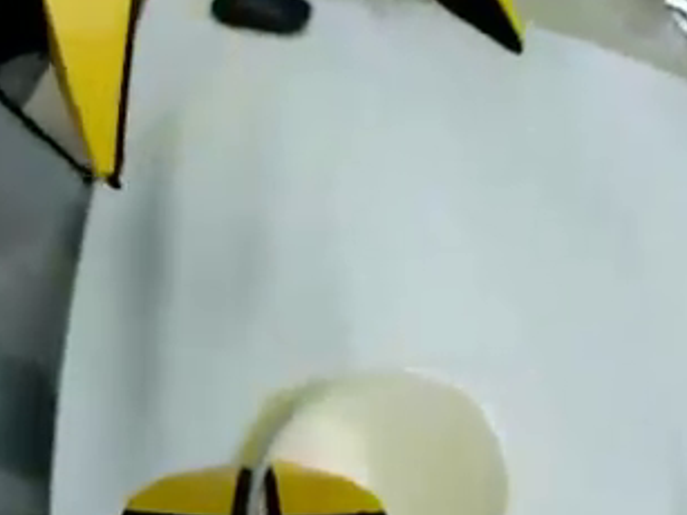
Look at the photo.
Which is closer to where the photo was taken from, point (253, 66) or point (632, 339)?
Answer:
point (632, 339)
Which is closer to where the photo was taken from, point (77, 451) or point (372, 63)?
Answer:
point (77, 451)
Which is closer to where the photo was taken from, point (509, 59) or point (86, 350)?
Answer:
point (86, 350)
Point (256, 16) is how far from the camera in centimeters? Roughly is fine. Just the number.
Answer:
40
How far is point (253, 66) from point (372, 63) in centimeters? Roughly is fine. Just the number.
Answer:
11
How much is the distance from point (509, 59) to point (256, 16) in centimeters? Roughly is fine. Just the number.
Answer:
28
